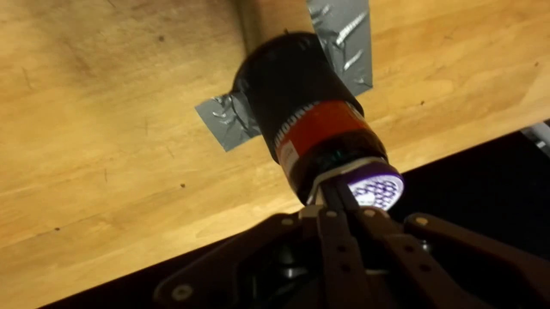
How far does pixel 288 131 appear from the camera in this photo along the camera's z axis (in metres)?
0.212

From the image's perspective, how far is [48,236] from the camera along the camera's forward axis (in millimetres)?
335

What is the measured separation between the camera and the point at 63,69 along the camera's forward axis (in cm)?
21.5

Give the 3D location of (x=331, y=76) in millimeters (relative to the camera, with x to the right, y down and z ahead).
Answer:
(42, -60, 238)

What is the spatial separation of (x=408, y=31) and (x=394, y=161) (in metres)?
0.221

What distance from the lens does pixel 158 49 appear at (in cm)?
22.5

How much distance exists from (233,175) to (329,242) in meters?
0.271

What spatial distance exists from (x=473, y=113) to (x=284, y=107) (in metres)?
0.342

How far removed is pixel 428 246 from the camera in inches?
4.50

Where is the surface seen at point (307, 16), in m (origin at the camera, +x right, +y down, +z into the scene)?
(0.024, -0.108, 0.244)

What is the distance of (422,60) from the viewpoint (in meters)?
0.324

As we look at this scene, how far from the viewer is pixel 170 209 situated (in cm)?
36.9

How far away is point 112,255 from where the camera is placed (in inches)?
15.81

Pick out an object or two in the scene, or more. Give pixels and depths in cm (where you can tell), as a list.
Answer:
- black holder (296, 77): 23.1 cm
- pale rubber band (354, 165)

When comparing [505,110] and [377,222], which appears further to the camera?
[505,110]

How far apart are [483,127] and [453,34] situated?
23.1cm

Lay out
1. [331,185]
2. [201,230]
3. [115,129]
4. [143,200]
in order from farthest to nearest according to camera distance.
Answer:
[201,230] → [143,200] → [115,129] → [331,185]

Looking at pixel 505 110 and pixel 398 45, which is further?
pixel 505 110
